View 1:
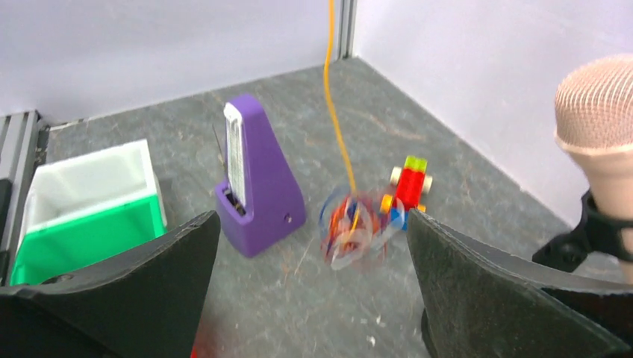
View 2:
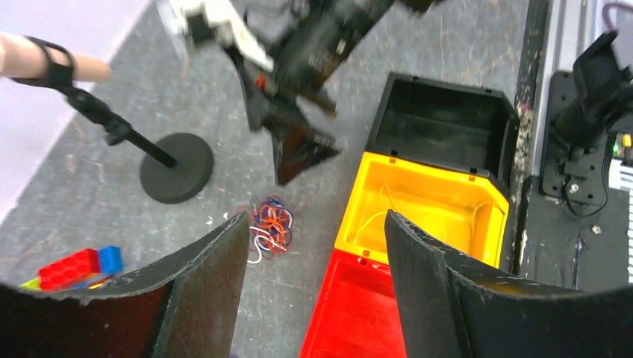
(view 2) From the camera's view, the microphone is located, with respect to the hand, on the left.
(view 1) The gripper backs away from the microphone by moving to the left.
